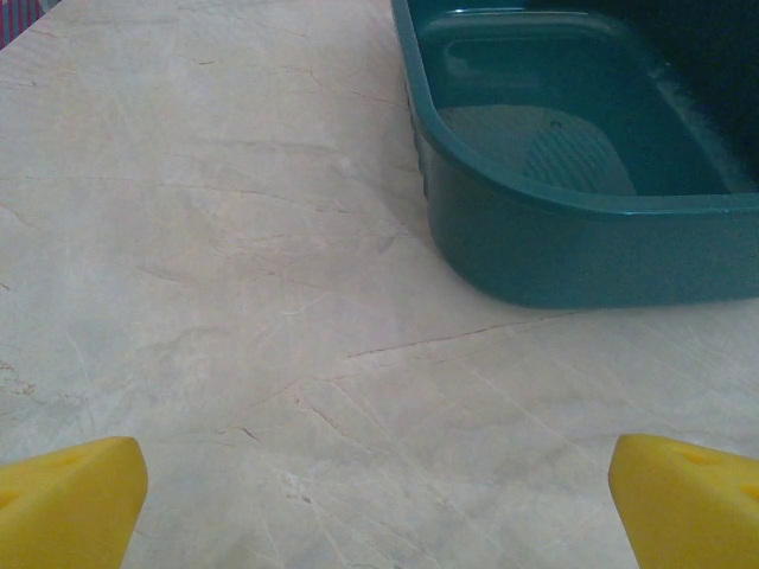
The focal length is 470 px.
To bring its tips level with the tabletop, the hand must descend two inches.
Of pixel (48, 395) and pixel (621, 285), pixel (48, 395) is lower.
